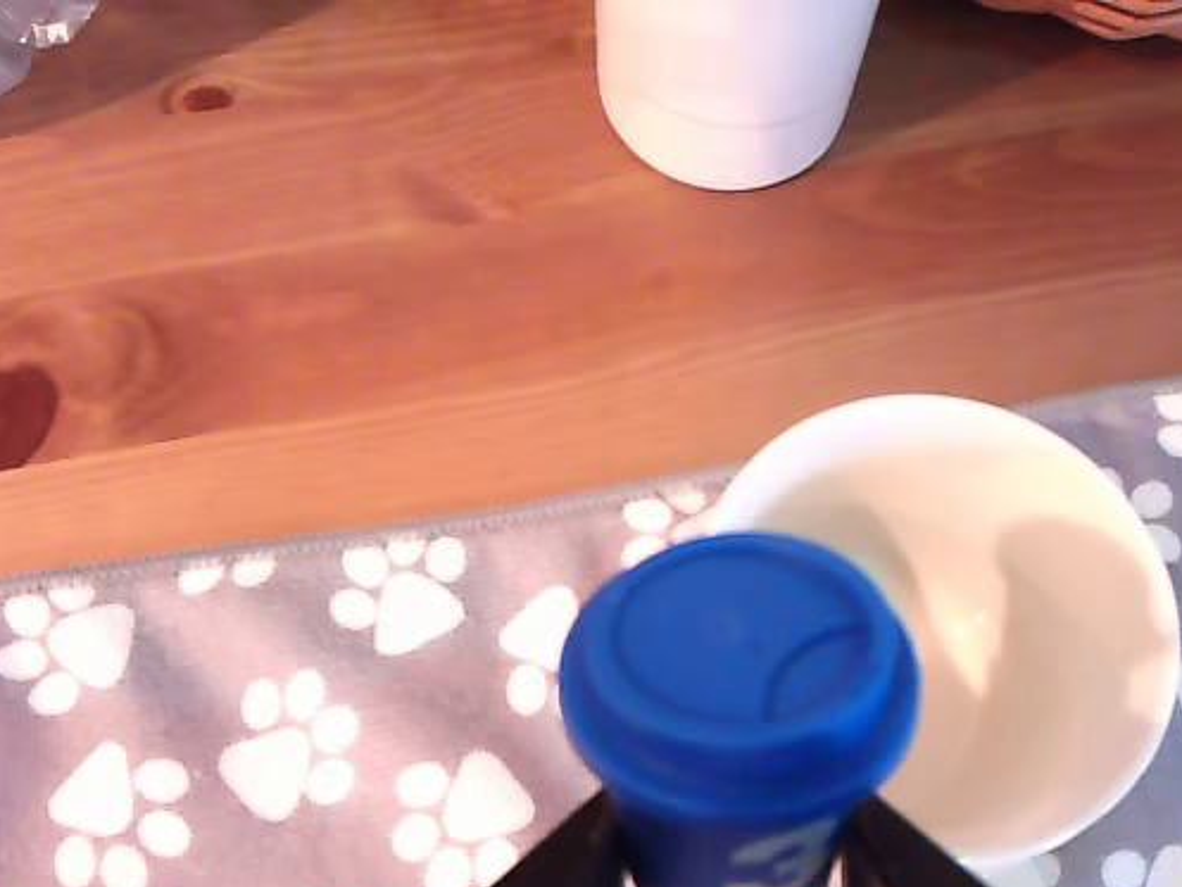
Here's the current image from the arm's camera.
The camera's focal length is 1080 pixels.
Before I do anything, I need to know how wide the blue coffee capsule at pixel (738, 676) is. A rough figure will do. 3 cm
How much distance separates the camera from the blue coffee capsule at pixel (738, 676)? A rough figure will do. 9 cm
